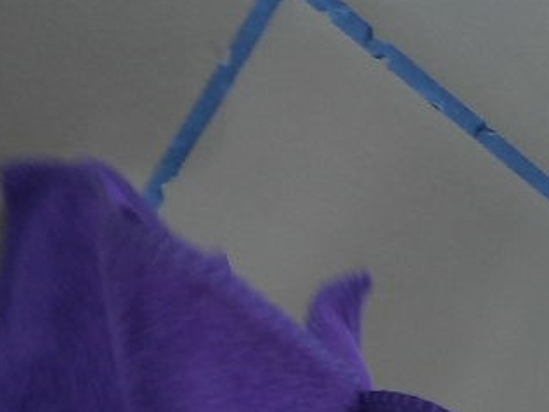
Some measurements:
1. Is the separation between pixel column 45, row 212 and the camera under 0.1 m? Return a boolean.
false
2. Is the separation between pixel column 129, row 54 and the camera under 0.48 m? Return a boolean.
true
3. Is the separation between pixel column 487, row 267 and the camera under 0.9 m? Return a boolean.
true
4. Is the separation between pixel column 168, row 118 and the camera under 0.2 m? Return a boolean.
false
